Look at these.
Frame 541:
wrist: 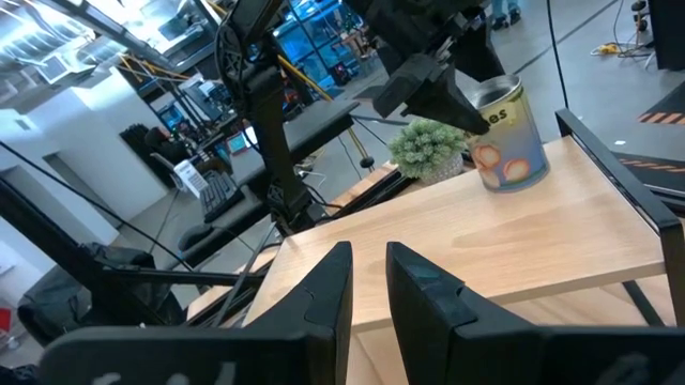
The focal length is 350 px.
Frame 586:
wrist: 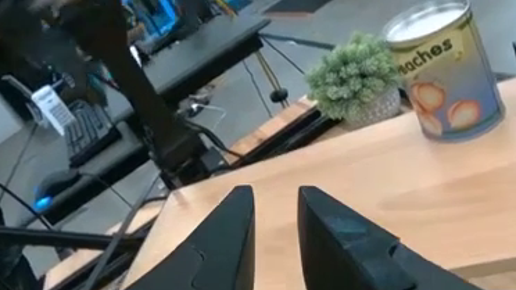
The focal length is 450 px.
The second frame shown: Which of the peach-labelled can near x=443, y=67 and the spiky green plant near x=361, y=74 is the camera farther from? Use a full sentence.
As for the peach-labelled can near x=443, y=67 and the spiky green plant near x=361, y=74, the farther away is the spiky green plant.
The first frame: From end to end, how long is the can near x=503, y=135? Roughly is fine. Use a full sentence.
The true length of the can near x=503, y=135, not its pixel size, is 11 centimetres.
